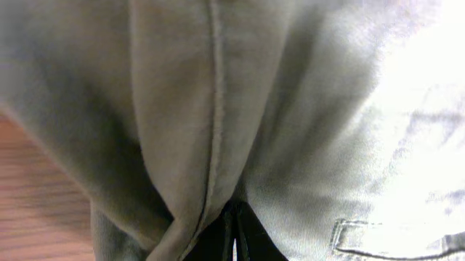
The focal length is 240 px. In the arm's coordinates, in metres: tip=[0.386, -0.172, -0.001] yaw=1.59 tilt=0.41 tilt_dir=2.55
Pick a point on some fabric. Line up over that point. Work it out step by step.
Fabric: pixel (278, 104)
Spot straight below the gripper: (226, 203)
Offset right in the picture ≈ 0.023 m
Offset up in the picture ≈ 0.045 m
Picture right, in the arm's axes = (cos(yaw), sin(yaw)) = (cos(1.59), sin(1.59)) = (-0.019, 1.000)
Picture up, in the arm's axes = (-sin(yaw), cos(yaw)) = (-1.000, -0.019)
Move = offset right × picture right + offset up × picture up = 0.023 × (-0.019, 1.000) + 0.045 × (-1.000, -0.019) = (-0.045, 0.022) m
Target = tip + move = (0.386, -0.172) + (-0.045, 0.022) = (0.341, -0.150) m
Distance to move = √((-0.045)² + 0.022²) = 0.050 m
Lined up before moving (within 0.02 m)? 0.050 ≥ 0.02, so no
